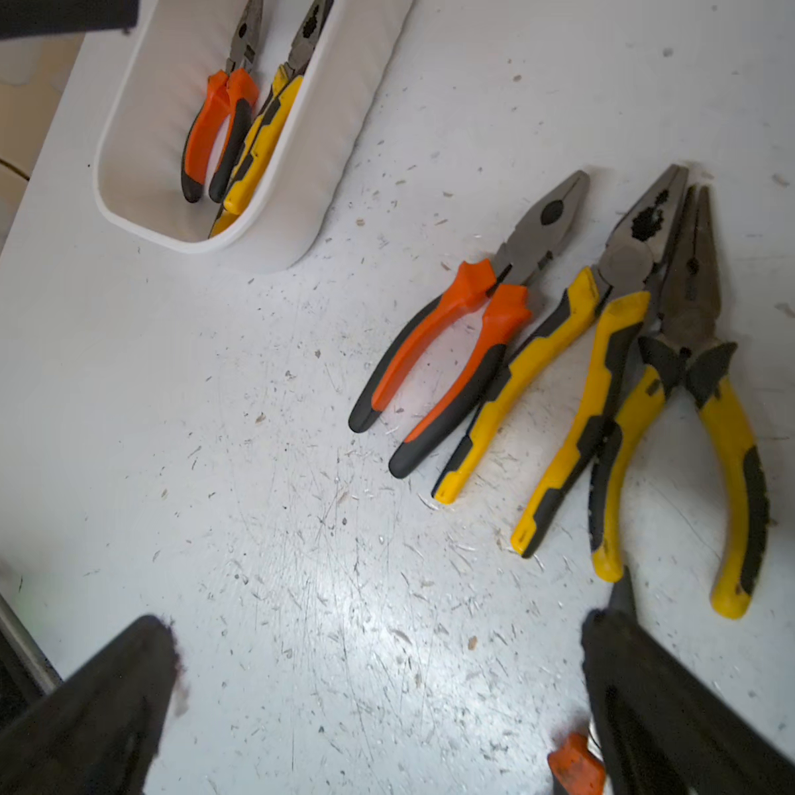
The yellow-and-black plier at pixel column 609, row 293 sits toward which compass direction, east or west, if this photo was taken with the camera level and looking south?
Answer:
west
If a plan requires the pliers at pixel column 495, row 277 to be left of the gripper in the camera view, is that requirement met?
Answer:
no
